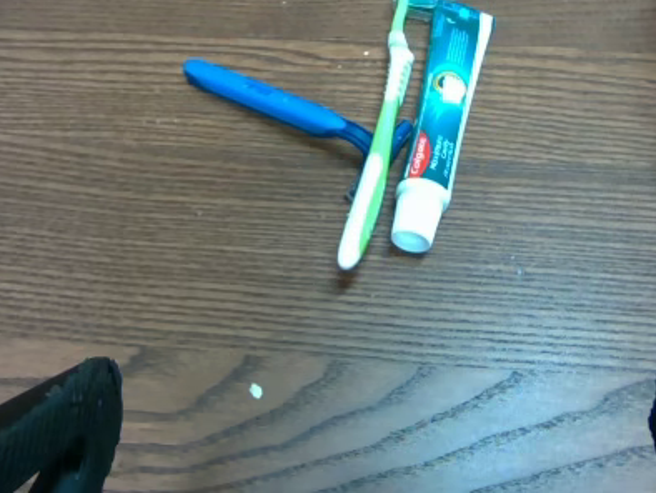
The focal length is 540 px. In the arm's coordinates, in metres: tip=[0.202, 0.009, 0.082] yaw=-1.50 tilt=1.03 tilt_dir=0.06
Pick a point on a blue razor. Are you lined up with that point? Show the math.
Blue razor: at (273, 100)
Where the gripper would land, going straight down: (384, 456)
Offset right in the image ≈ -0.049 m
Offset up in the image ≈ 0.139 m
Image right, in the arm's axes = (cos(yaw), sin(yaw)) = (cos(-1.50), sin(-1.50)) = (0.071, -0.997)
Image up, in the arm's axes = (-sin(yaw), cos(yaw)) = (0.997, 0.071)
Move = offset right × image right + offset up × image up = -0.049 × (0.071, -0.997) + 0.139 × (0.997, 0.071) = (0.135, 0.059) m
Goal = tip + move = (0.202, 0.009) + (0.135, 0.059) = (0.337, 0.068) m
Distance to move = √(0.135² + 0.059²) = 0.147 m
Lined up (within 0.02 m)? 0.147 ≥ 0.02, so no
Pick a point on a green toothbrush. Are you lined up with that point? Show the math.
Green toothbrush: at (382, 127)
Where the gripper would land, going straight down: (384, 456)
Offset right in the image ≈ -0.002 m
Offset up in the image ≈ 0.122 m
Image right, in the arm's axes = (cos(yaw), sin(yaw)) = (cos(-1.50), sin(-1.50)) = (0.071, -0.997)
Image up, in the arm's axes = (-sin(yaw), cos(yaw)) = (0.997, 0.071)
Move = offset right × image right + offset up × image up = -0.002 × (0.071, -0.997) + 0.122 × (0.997, 0.071) = (0.121, 0.011) m
Goal = tip + move = (0.202, 0.009) + (0.121, 0.011) = (0.323, 0.020) m
Distance to move = √(0.121² + 0.011²) = 0.121 m
Lined up (within 0.02 m)? 0.121 ≥ 0.02, so no
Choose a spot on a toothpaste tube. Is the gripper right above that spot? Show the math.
Toothpaste tube: at (437, 119)
Where the gripper would land, going straight down: (384, 456)
Offset right in the image ≈ 0.021 m
Offset up in the image ≈ 0.126 m
Image right, in the arm's axes = (cos(yaw), sin(yaw)) = (cos(-1.50), sin(-1.50)) = (0.071, -0.997)
Image up, in the arm's axes = (-sin(yaw), cos(yaw)) = (0.997, 0.071)
Move = offset right × image right + offset up × image up = 0.021 × (0.071, -0.997) + 0.126 × (0.997, 0.071) = (0.127, -0.012) m
Goal = tip + move = (0.202, 0.009) + (0.127, -0.012) = (0.329, -0.003) m
Distance to move = √(0.127² + (-0.012)²) = 0.128 m
Lined up (within 0.02 m)? 0.128 ≥ 0.02, so no
